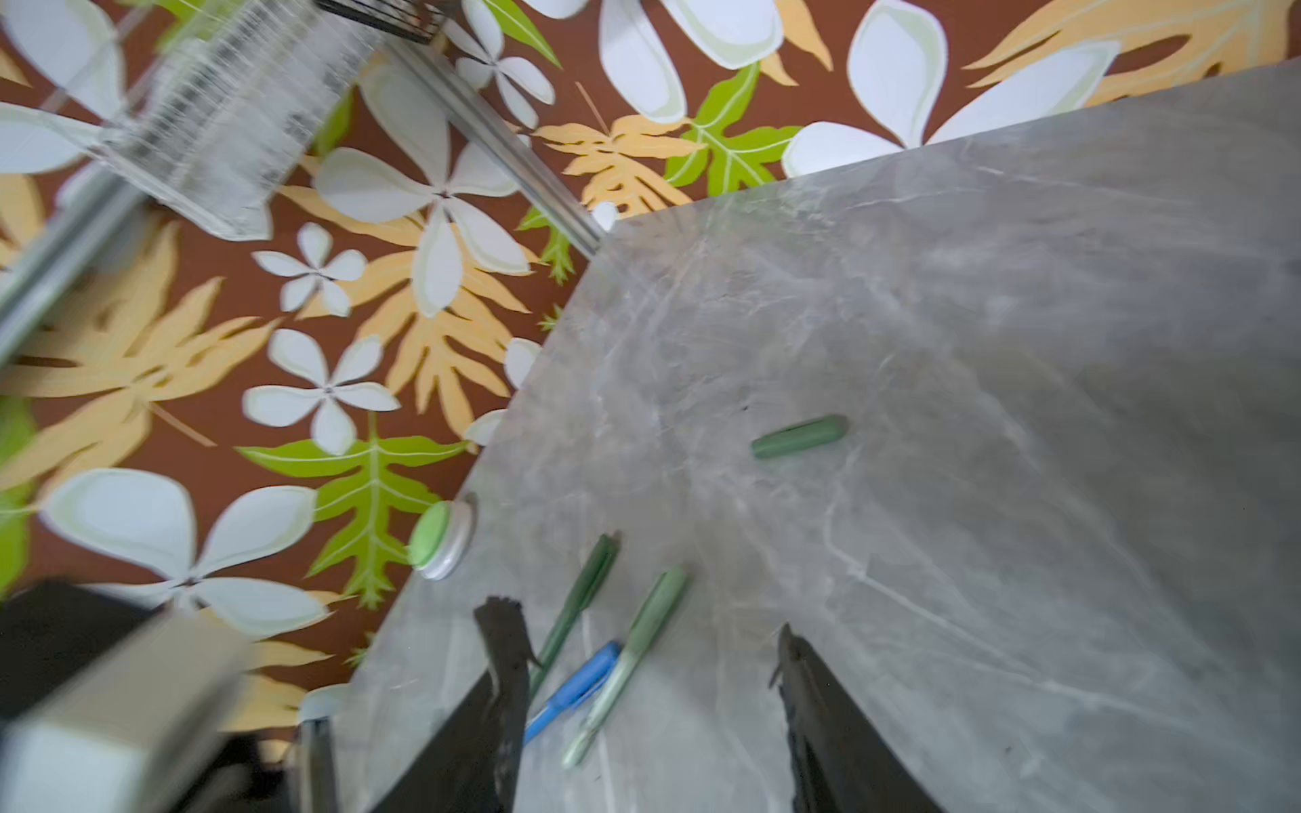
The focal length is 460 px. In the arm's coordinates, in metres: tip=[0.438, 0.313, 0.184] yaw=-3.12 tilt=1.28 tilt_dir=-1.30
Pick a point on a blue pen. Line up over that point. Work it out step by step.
Blue pen: at (580, 687)
Going straight down, the gripper lands at: (901, 750)
Offset right in the image ≈ -0.193 m
Offset up in the image ≈ 0.047 m
Image right, in the arm's axes = (cos(yaw), sin(yaw)) = (cos(-3.12), sin(-3.12)) = (-1.000, -0.022)
Image up, in the arm's axes = (-sin(yaw), cos(yaw)) = (0.022, -1.000)
Move = offset right * image right + offset up * image up = -0.193 * (-1.000, -0.022) + 0.047 * (0.022, -1.000) = (0.194, -0.043) m
New position = tip + move = (0.438, 0.313) + (0.194, -0.043) = (0.632, 0.270) m
Length of the move = sqrt(0.194^2 + (-0.043)^2) = 0.199 m
Lined up before the move (within 0.02 m)? 0.199 >= 0.02, so no
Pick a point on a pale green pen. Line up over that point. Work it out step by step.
Pale green pen: at (671, 582)
Going straight down, the gripper lands at: (901, 750)
Offset right in the image ≈ -0.110 m
Offset up in the image ≈ 0.092 m
Image right, in the arm's axes = (cos(yaw), sin(yaw)) = (cos(-3.12), sin(-3.12)) = (-1.000, -0.022)
Image up, in the arm's axes = (-sin(yaw), cos(yaw)) = (0.022, -1.000)
Move = offset right * image right + offset up * image up = -0.110 * (-1.000, -0.022) + 0.092 * (0.022, -1.000) = (0.112, -0.090) m
New position = tip + move = (0.438, 0.313) + (0.112, -0.090) = (0.550, 0.223) m
Length of the move = sqrt(0.112^2 + (-0.090)^2) = 0.144 m
Lined up before the move (within 0.02 m)? 0.144 >= 0.02, so no
